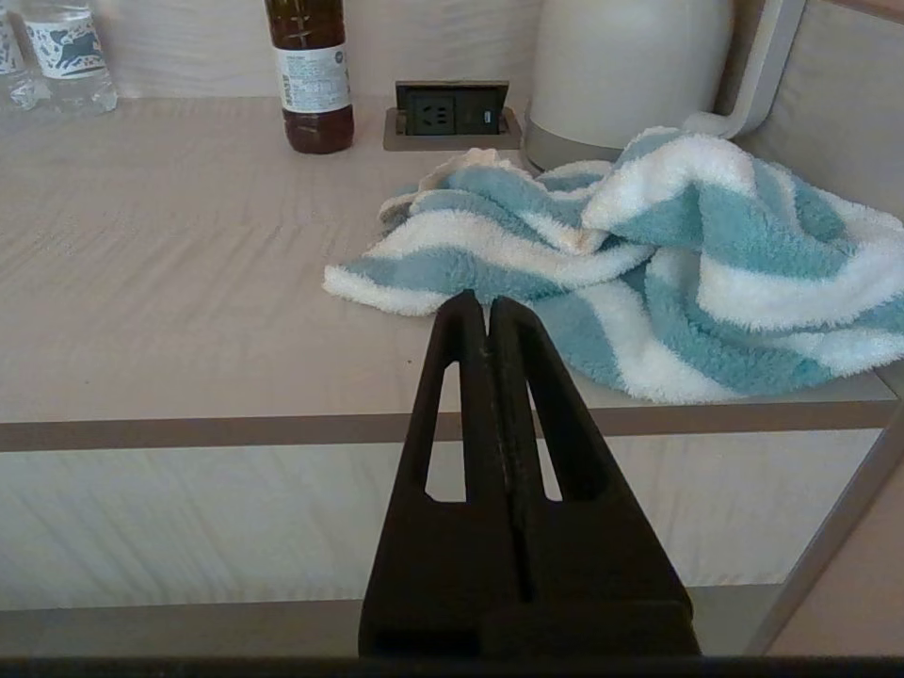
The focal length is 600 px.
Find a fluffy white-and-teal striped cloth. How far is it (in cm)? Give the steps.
Pixel: (723, 285)
Endpoints: (603, 383), (688, 133)
Span in pixels = sqrt((688 - 603)^2 + (383 - 133)^2) = 264 px
Actual span ≈ 12.3 cm
Distance from the camera = focal length * actual span / span in pixels = 600 * 12.3 / 264 = 28.0 cm
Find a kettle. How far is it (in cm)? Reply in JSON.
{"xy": [631, 53], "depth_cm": 40.8}
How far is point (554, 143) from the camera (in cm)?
47.0
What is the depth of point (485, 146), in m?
0.58
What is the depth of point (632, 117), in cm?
43.0
